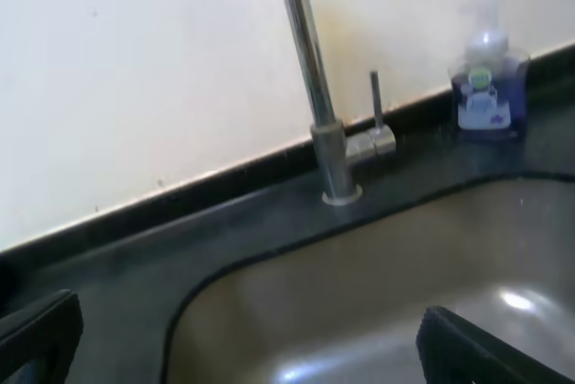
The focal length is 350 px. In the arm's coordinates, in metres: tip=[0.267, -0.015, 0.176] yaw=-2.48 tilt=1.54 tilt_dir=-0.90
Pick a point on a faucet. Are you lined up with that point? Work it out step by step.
Faucet: pixel (321, 107)
Spot straight below the gripper: below the image
Error right in the image ~ 0.055 m
Error up in the image ~ 0.299 m
Image right, in the arm's axes = (cos(yaw), sin(yaw)) = (cos(-2.48), sin(-2.48)) = (-0.789, -0.614)
Image up, in the arm's axes = (-sin(yaw), cos(yaw)) = (0.614, -0.789)
Move = error right * image right + error up * image up = 0.055 * (-0.789, -0.614) + 0.299 * (0.614, -0.789) = (0.140, -0.270) m
Target = tip + move = (0.267, -0.015) + (0.140, -0.270) = (0.407, -0.285) m
Distance to move = sqrt(0.140**2 + (-0.270)**2) = 0.304 m
Lined up (within 0.02 m)? 0.304 >= 0.02, so no
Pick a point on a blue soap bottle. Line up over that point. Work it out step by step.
Blue soap bottle: pixel (488, 79)
Spot straight below the gripper: below the image
Error right in the image ~ 0.249 m
Error up in the image ~ 0.347 m
Image right, in the arm's axes = (cos(yaw), sin(yaw)) = (cos(-2.48), sin(-2.48)) = (-0.789, -0.614)
Image up, in the arm's axes = (-sin(yaw), cos(yaw)) = (0.614, -0.789)
Move = error right * image right + error up * image up = 0.249 * (-0.789, -0.614) + 0.347 * (0.614, -0.789) = (0.017, -0.427) m
Target = tip + move = (0.267, -0.015) + (0.017, -0.427) = (0.284, -0.442) m
Distance to move = sqrt(0.017**2 + (-0.427)**2) = 0.427 m
Lined up already (within 0.02 m)? 0.427 >= 0.02, so no
